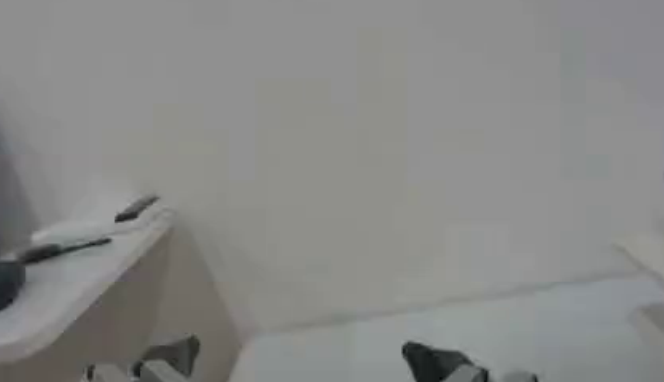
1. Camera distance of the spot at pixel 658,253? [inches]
12.7 inches.
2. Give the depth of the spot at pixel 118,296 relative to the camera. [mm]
766 millimetres.
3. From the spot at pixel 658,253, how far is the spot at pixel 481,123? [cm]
37.4 centimetres.
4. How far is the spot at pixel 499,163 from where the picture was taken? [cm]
68.6 centimetres.
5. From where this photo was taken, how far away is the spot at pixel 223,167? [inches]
28.1 inches.
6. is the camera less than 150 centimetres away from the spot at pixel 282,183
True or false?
True.
